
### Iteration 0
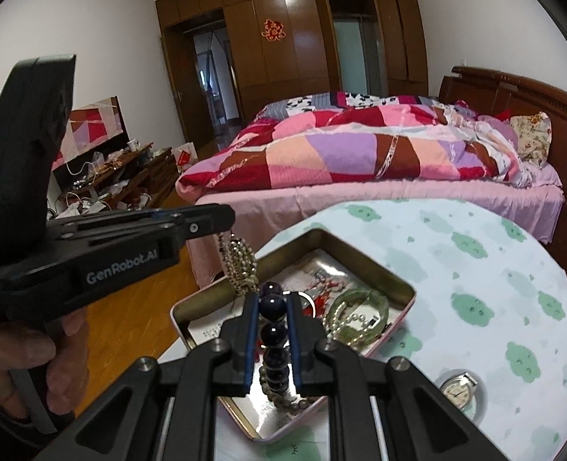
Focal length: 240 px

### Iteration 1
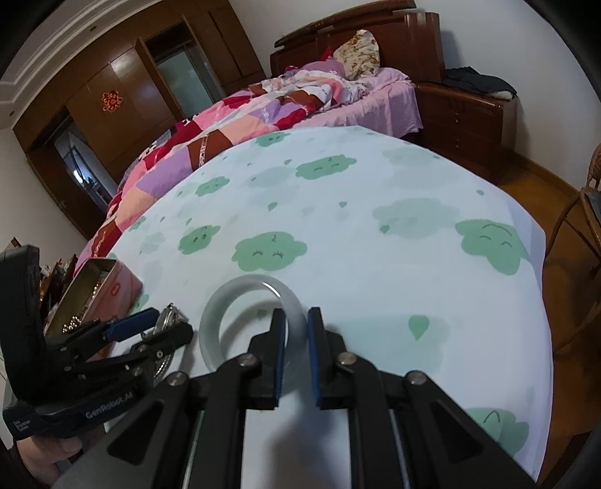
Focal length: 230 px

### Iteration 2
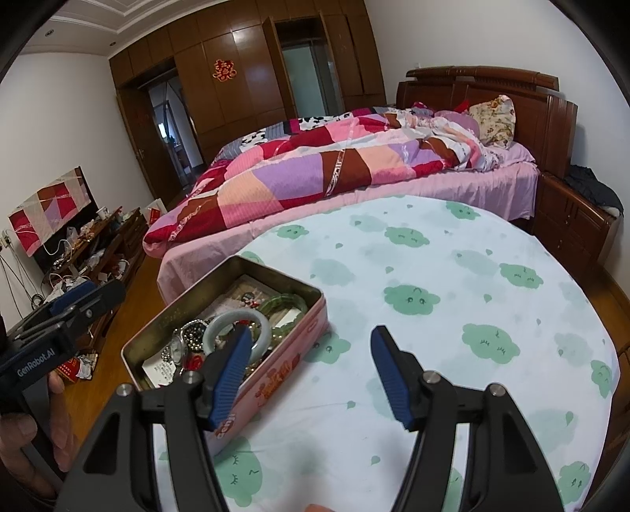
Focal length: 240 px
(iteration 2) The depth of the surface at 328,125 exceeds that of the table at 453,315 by 841 mm.
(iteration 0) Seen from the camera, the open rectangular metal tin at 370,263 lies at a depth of 248 mm.
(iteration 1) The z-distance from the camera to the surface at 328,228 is 182 mm.
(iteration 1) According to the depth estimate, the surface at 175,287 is 213 mm from the camera.
